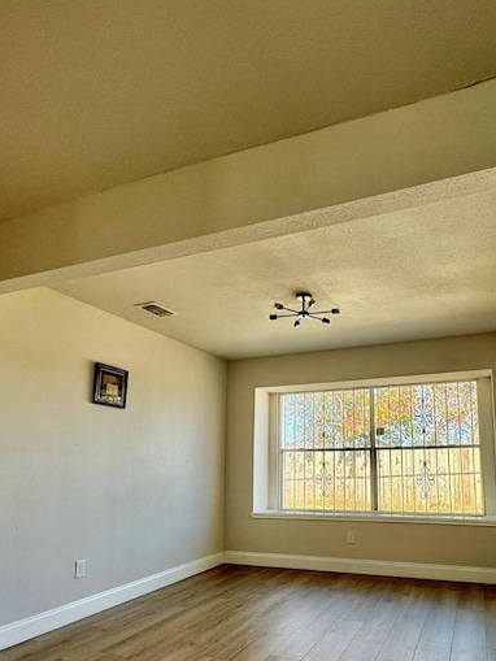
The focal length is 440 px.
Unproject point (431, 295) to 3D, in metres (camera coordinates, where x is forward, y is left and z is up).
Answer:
(3.37, -1.43, 0.25)

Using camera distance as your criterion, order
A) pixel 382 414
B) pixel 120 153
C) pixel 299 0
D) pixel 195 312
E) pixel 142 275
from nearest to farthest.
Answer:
1. pixel 299 0
2. pixel 120 153
3. pixel 142 275
4. pixel 195 312
5. pixel 382 414

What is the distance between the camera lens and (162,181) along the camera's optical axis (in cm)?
216

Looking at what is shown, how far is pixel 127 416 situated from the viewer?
3.98m

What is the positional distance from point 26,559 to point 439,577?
3.50 meters

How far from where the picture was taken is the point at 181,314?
157 inches

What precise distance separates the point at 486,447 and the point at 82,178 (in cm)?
400

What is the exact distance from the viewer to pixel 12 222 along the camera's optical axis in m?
2.61

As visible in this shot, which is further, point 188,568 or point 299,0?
point 188,568

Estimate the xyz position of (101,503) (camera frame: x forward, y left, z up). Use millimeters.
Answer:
(3553, 1162, -1418)

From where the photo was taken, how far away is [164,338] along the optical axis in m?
4.57

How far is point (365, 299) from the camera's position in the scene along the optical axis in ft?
11.4

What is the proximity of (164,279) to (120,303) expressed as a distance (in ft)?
2.16

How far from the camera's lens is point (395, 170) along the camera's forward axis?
5.27ft

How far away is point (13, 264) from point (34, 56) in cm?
115

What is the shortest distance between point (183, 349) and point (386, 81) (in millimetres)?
3569

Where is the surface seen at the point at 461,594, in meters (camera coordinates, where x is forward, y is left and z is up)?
(3.23, -1.83, -2.26)

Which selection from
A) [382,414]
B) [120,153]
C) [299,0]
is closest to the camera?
[299,0]

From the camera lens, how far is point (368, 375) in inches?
182

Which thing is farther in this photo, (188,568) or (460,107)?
(188,568)

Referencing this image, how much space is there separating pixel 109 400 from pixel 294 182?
2.64 m

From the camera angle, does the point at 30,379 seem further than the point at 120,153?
Yes

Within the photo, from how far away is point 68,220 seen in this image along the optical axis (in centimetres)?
240
